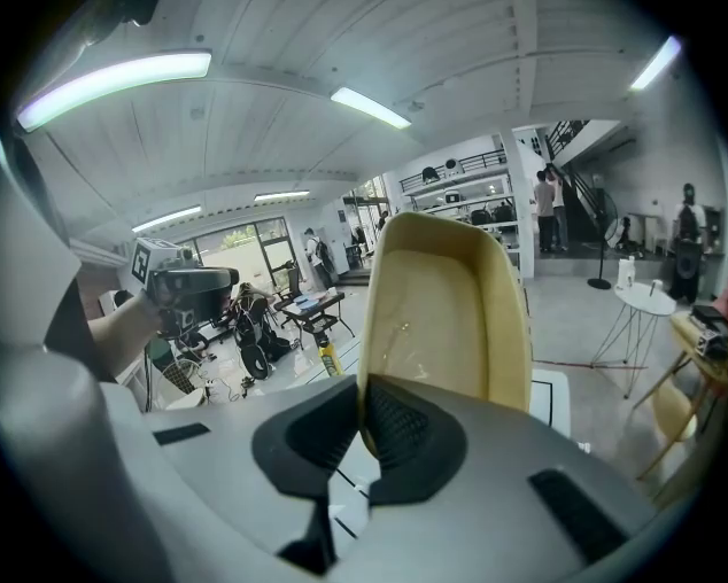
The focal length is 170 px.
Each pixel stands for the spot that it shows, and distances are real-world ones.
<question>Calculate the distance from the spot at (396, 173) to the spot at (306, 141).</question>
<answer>They're about 677.8 cm apart.</answer>
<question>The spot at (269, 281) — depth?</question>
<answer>Close to 455.5 cm.</answer>
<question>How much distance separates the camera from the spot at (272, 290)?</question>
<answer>Around 462.9 cm.</answer>
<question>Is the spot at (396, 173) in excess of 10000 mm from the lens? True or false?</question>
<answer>False</answer>
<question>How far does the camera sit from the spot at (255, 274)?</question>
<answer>About 427.9 cm from the camera.</answer>
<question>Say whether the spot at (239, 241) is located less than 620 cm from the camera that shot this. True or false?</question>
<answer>True</answer>
